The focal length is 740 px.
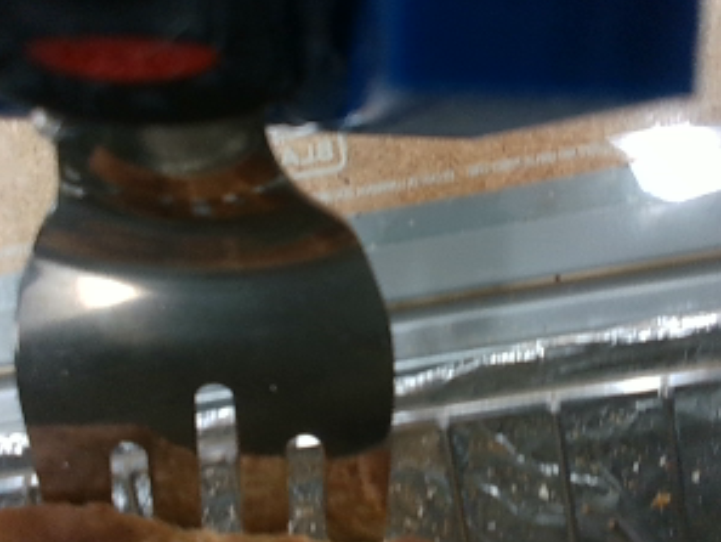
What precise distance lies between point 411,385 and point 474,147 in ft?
0.197

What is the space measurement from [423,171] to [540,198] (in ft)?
0.095

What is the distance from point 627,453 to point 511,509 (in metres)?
0.033

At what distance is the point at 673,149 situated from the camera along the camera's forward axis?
0.577 ft

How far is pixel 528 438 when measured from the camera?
18.8cm

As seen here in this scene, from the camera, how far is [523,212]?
0.179 meters

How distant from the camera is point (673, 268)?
0.561ft

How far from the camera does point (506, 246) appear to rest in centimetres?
17.9

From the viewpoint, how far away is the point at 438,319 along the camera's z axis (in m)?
0.172

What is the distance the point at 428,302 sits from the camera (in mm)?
179

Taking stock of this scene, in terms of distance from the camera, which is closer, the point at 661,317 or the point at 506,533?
the point at 661,317

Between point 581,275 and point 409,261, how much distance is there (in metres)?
0.041

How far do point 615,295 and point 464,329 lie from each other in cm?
3.5

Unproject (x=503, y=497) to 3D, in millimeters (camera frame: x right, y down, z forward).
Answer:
(37, 58, 191)

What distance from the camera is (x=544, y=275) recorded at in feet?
0.580

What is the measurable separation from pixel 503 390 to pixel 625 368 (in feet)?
0.090

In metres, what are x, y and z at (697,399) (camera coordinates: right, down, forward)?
(0.083, 0.032, 0.181)

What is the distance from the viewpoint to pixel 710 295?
0.163 meters

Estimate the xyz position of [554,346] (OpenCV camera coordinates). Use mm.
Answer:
(43, 17, 164)

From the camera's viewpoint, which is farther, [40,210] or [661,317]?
[40,210]

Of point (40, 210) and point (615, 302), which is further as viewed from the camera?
point (40, 210)
